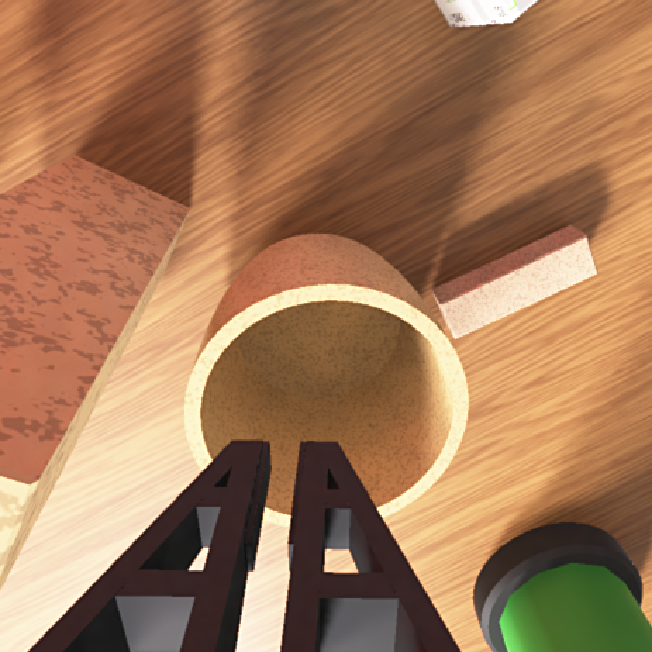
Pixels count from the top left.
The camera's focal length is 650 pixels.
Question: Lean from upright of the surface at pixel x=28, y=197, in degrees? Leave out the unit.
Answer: 0

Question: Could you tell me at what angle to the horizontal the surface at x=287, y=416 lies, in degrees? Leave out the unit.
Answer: 83

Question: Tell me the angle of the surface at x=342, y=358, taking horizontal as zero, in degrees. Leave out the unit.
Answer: 0

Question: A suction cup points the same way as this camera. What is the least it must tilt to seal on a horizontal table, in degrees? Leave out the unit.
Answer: 24

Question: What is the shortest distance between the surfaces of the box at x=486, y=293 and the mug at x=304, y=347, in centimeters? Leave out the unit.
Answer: 0.9

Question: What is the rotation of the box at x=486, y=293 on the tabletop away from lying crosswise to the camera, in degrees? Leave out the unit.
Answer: 26

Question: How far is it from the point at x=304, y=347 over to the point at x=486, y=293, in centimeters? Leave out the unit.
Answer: 8.0

